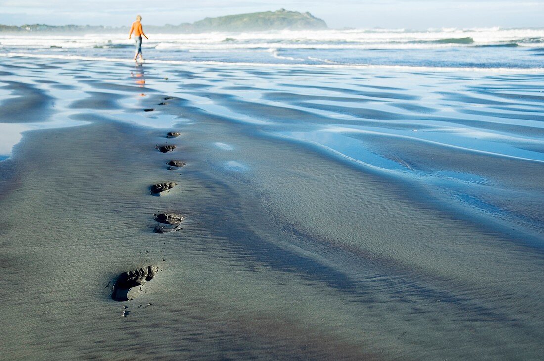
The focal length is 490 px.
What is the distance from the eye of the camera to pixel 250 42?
32.0m

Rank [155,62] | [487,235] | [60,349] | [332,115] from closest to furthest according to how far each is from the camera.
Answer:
[60,349], [487,235], [332,115], [155,62]

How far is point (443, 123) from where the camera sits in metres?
5.44

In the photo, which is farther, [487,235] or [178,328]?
[487,235]

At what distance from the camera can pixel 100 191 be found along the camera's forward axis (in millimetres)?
2986

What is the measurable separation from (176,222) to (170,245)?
1.05 feet

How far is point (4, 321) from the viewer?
161 cm

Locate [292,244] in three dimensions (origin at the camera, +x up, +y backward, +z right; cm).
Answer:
(-30, -228, 10)

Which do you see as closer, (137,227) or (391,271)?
(391,271)

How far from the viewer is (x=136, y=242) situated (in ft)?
7.34

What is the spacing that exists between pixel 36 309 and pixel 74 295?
0.43 feet

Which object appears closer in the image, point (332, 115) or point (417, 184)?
point (417, 184)

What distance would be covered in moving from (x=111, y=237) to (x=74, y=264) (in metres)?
0.31

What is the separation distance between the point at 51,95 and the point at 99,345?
683 centimetres

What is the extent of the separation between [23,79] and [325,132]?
24.3 ft

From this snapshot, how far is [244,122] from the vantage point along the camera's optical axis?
5480 mm

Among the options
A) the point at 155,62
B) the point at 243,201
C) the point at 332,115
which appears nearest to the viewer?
the point at 243,201

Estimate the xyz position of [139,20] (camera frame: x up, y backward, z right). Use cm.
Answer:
(530, -1625, -438)

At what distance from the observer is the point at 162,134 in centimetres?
476

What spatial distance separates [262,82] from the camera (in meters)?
9.59

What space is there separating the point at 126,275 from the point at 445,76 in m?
10.2

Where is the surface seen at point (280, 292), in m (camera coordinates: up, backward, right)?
(-0.42, -1.85, 0.03)

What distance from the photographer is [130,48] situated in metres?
25.0
